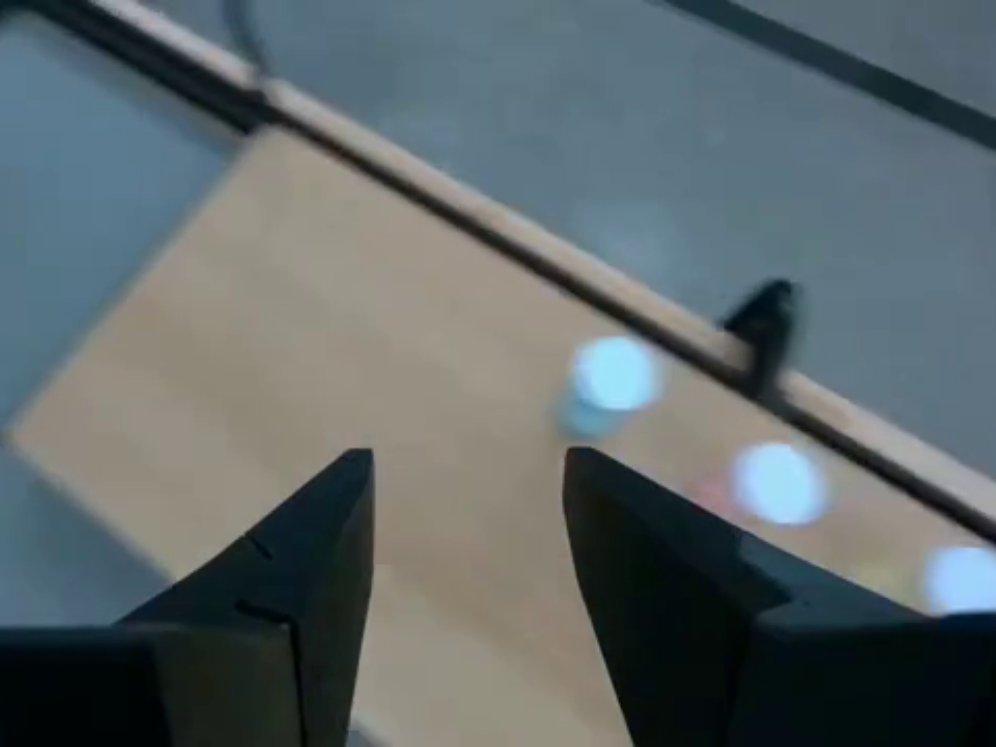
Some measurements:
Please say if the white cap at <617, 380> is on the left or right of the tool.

right

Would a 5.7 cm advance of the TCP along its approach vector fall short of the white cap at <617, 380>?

yes

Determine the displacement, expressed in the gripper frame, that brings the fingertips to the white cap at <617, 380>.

right 5.5 cm; down 2.8 cm; forward 11.5 cm

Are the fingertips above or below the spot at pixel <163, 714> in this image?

above

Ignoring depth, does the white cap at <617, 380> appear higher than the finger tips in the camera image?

yes

